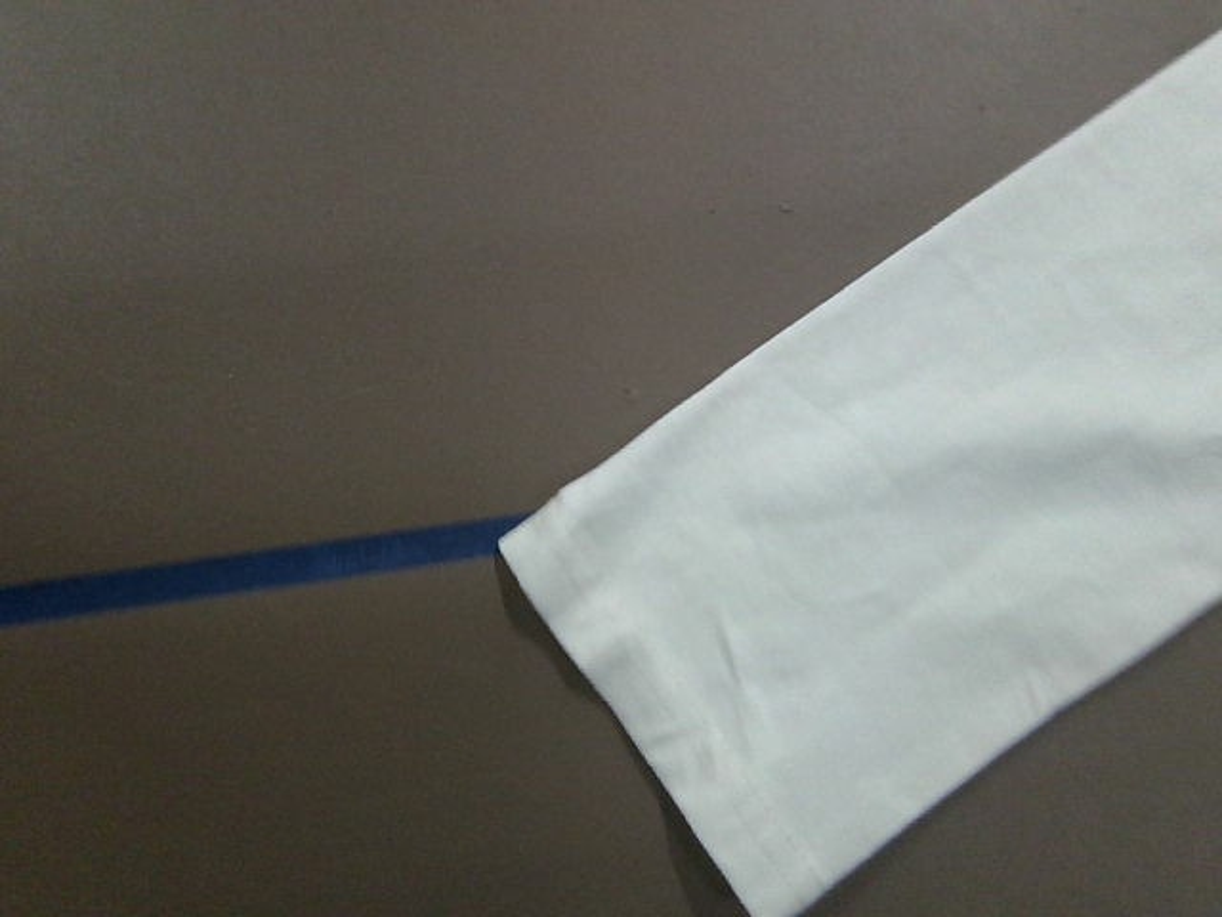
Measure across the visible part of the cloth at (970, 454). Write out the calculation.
Real size ≈ 11.5 cm
Edge pixels: (850, 287), (1122, 665)
Size in pixels = √((1122 - 850)² + (665 - 287)²) = 466 px
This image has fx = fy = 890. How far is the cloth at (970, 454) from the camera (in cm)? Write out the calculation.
Distance from the camera = focal length · real size / size in pixels = 890 · 11.5 / 466 = 22.0 cm
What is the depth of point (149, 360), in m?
0.217
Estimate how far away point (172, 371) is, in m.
0.217
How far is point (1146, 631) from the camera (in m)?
0.219
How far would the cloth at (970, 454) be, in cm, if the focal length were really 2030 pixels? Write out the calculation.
Distance from the camera = focal length · real size / size in pixels = 2030 · 11.5 / 466 = 50.1 cm
